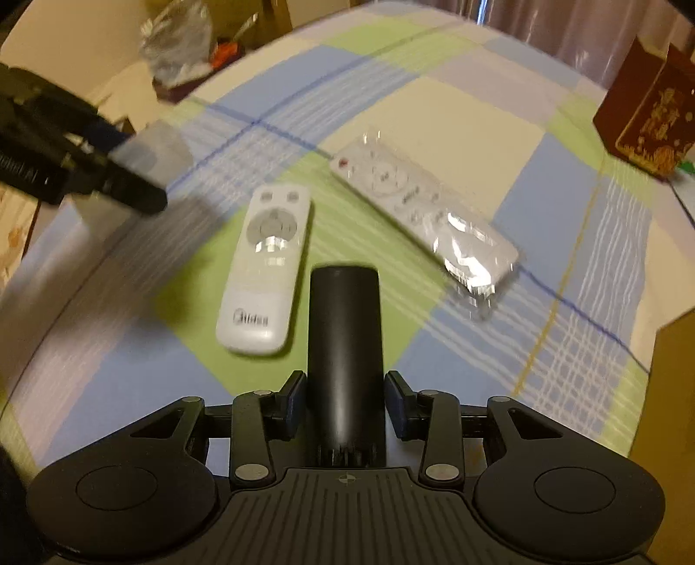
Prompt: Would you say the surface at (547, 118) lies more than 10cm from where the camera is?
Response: Yes

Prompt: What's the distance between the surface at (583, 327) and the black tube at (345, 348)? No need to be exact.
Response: That's roughly 16cm.

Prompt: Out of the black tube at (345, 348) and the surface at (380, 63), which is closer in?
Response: The nearer one is the black tube at (345, 348).

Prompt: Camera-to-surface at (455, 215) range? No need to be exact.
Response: I'd estimate 18cm.

